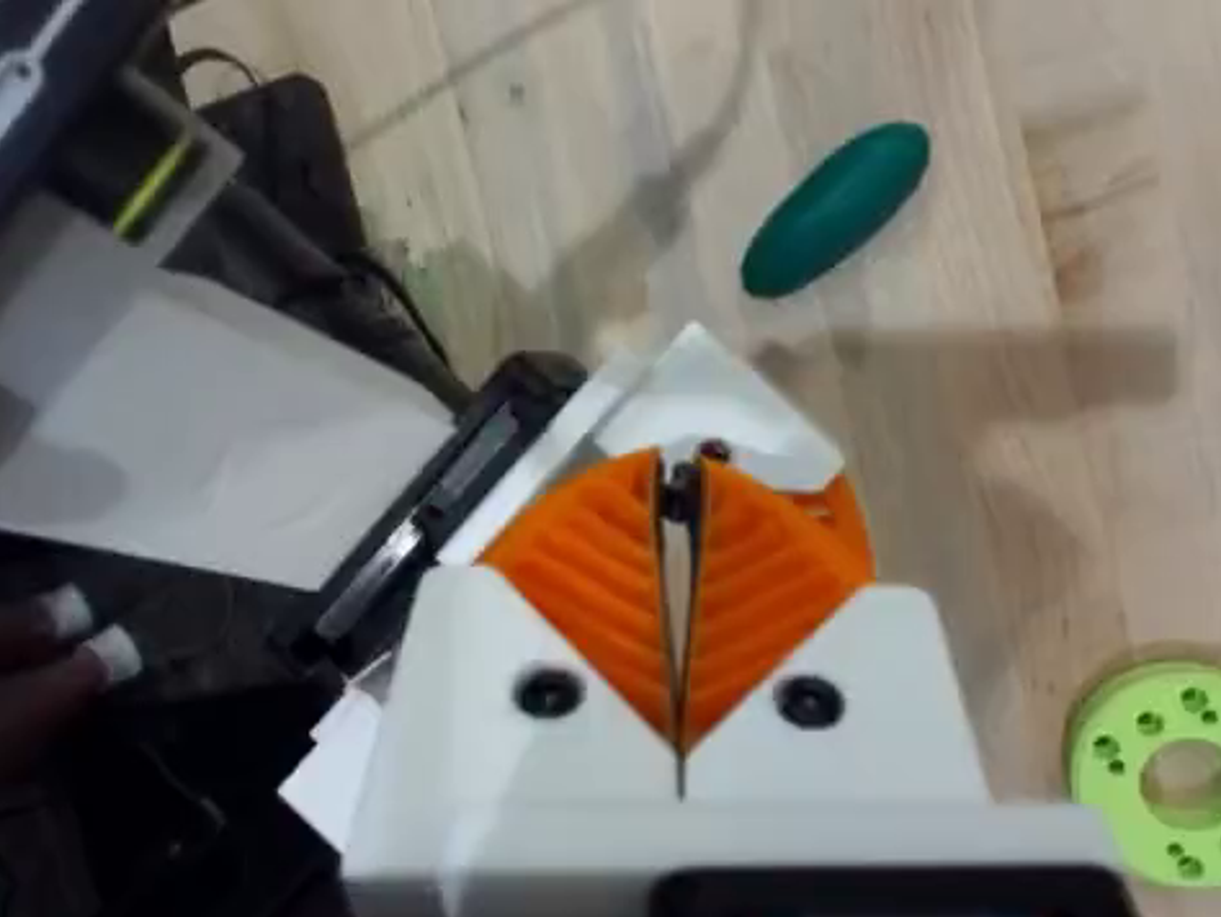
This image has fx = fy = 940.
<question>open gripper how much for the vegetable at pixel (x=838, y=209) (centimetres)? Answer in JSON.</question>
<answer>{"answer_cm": 3.5}</answer>
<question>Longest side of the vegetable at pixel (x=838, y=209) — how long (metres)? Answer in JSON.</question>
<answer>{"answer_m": 0.091}</answer>
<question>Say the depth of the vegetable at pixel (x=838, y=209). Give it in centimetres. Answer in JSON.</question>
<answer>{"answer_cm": 36.1}</answer>
